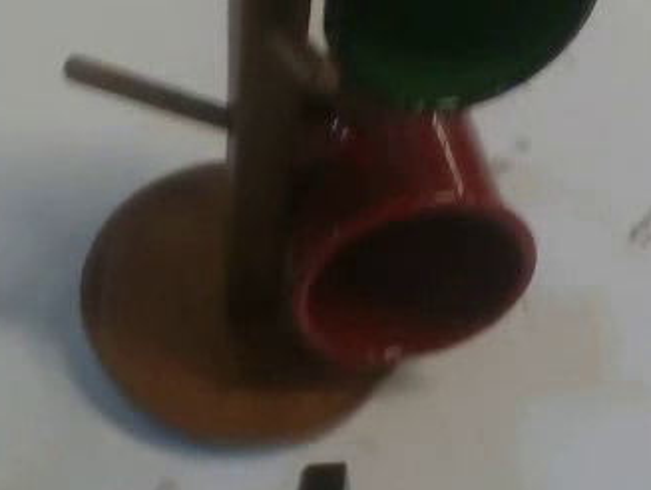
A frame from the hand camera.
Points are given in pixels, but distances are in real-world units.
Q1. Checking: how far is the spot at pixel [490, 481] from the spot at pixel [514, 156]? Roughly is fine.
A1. 7 inches

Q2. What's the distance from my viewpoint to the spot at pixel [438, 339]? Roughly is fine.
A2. 20 inches

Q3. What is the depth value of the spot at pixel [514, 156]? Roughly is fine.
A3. 25 inches

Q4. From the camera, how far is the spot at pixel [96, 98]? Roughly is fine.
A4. 25 inches

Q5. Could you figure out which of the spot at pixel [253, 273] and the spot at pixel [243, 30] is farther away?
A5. the spot at pixel [253, 273]

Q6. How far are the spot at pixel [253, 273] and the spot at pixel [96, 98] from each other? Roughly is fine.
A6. 7 inches

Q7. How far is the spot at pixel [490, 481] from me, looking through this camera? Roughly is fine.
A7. 20 inches

